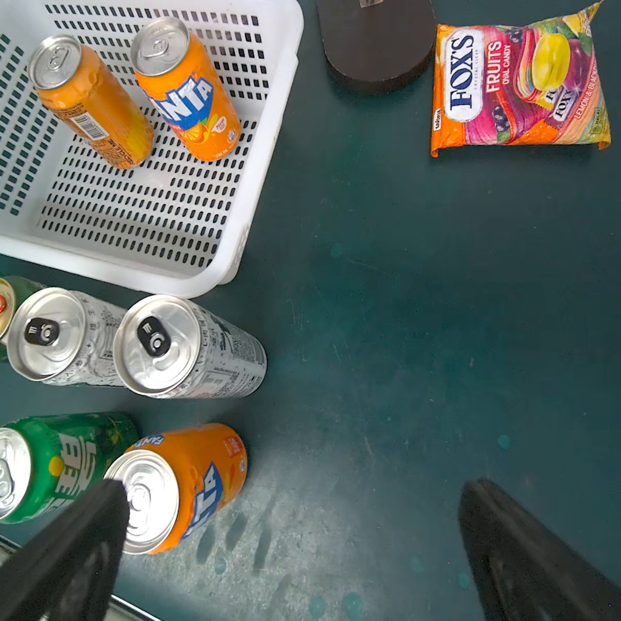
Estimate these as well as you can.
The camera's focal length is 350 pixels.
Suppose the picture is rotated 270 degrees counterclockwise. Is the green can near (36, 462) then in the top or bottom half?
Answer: top
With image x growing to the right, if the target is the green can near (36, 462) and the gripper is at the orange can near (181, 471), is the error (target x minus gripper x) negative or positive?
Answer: negative
